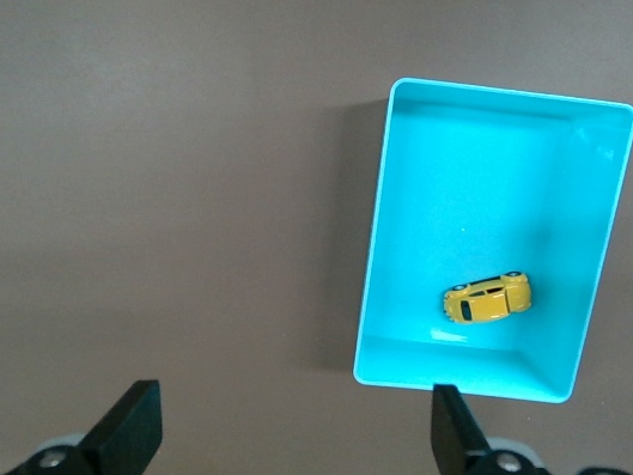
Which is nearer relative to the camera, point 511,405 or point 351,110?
point 351,110

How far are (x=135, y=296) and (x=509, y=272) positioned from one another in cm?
47.3

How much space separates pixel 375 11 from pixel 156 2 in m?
0.247

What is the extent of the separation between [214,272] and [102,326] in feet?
0.548

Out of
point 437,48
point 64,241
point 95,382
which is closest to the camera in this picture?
point 437,48

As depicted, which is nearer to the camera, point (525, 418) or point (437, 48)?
point (437, 48)

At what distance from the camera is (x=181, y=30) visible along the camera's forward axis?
1.717 ft

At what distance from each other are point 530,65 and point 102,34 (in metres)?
0.493

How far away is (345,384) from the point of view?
61.5cm

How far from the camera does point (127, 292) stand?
0.596m

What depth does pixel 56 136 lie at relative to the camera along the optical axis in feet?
1.823

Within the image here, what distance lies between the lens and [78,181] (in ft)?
1.859

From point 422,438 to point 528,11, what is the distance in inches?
21.70

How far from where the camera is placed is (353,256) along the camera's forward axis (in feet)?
1.890

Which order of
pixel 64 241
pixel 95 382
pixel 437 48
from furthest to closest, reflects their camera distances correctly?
pixel 95 382, pixel 64 241, pixel 437 48

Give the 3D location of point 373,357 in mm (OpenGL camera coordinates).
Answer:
(70, -144, -560)

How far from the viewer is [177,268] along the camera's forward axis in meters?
0.587

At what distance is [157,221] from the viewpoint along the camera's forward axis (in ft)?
1.884

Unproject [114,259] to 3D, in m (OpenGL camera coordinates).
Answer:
(-0.253, -0.027, -0.587)

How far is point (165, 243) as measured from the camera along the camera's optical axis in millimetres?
580

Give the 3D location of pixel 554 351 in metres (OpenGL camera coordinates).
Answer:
(0.276, -0.131, -0.528)

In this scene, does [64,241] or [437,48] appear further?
[64,241]

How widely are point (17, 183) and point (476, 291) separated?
574 mm
